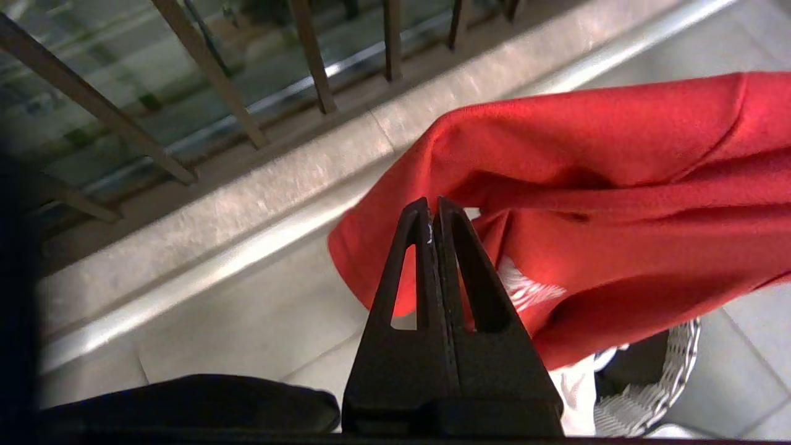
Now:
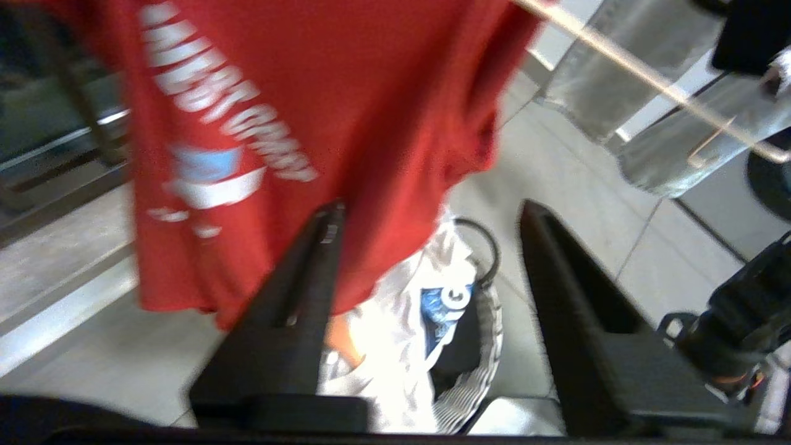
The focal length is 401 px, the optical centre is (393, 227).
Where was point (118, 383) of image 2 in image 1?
[306, 298]
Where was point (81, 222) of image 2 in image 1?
[298, 161]
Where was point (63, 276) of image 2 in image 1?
[281, 204]
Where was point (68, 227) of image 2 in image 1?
[289, 164]
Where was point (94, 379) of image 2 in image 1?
[290, 290]
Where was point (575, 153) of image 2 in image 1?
out of view
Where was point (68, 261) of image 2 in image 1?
[286, 192]
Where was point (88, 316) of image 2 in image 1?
[292, 238]
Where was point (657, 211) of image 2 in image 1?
out of view
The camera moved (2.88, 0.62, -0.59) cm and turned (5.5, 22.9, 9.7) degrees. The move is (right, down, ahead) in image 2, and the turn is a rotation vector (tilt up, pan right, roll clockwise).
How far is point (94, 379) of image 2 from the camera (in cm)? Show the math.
In image 1: (290, 290)
Lens distortion: small
Without the rotation = (290, 290) rotated by (-5.5, -22.9, -9.7) degrees = (103, 385)
Disparity in x = 103 - 94 = 9 px, too small to triangulate
Estimated depth: about 83.5 cm
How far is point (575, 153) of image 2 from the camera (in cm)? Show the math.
In image 1: out of view, so can't triangulate
Estimated depth: about 166.6 cm
